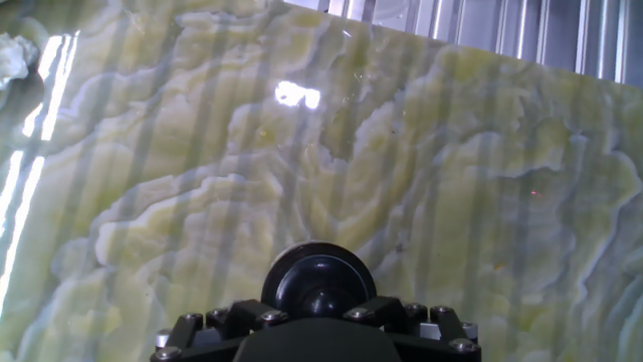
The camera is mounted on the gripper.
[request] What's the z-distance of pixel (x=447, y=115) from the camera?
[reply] About 39.9 centimeters
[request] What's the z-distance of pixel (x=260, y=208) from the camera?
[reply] About 36.6 centimeters
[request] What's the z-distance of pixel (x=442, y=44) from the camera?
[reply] About 40.9 centimeters
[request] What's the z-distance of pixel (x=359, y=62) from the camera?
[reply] About 39.7 centimeters
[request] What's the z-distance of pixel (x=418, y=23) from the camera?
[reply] About 41.2 centimeters
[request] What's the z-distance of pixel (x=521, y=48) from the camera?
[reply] About 42.0 centimeters
